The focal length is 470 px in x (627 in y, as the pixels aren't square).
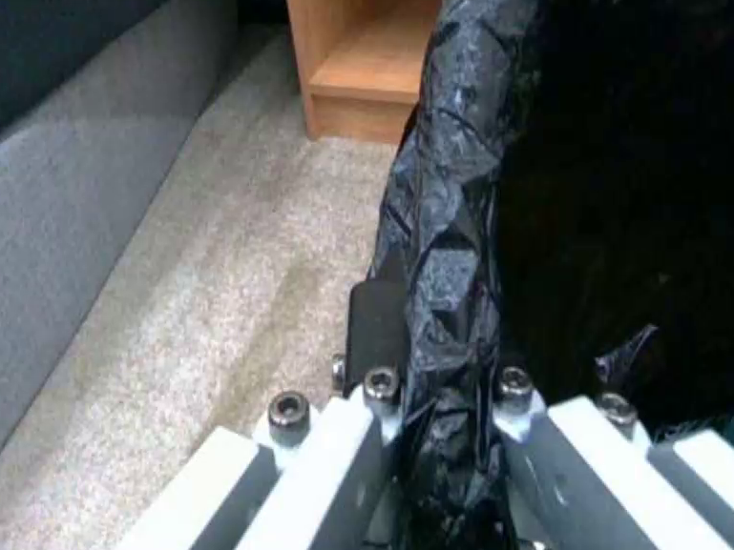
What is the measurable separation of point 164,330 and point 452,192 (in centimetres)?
46.1

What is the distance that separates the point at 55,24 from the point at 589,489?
20.24 inches

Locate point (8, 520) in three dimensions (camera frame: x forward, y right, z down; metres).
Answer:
(0.391, -0.302, 0.155)

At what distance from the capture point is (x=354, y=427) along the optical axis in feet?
0.278

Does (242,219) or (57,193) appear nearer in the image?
(57,193)

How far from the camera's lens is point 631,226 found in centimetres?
21.8

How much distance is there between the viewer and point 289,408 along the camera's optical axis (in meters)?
0.096

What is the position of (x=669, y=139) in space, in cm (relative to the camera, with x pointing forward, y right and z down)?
(19.3, 12.9, -4.3)

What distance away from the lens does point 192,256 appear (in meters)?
0.568

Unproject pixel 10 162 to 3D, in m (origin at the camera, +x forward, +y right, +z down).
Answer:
(0.415, -0.318, -0.076)

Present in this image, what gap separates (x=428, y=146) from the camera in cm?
11.8

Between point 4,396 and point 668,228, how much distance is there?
53.0 centimetres

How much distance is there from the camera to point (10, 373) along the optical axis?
0.430 meters

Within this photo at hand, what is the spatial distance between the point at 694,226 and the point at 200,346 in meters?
0.427

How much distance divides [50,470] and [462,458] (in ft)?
1.488

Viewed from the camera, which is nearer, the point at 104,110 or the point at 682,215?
the point at 682,215

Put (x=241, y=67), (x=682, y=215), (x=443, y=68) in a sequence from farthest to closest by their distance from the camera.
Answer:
(x=241, y=67) > (x=682, y=215) > (x=443, y=68)

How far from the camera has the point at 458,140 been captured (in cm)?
11.5

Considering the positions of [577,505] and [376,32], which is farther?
[376,32]

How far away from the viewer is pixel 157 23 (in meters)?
0.635

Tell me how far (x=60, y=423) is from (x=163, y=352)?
0.335 ft

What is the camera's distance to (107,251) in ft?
1.811

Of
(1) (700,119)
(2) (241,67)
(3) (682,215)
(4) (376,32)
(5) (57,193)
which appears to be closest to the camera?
(1) (700,119)
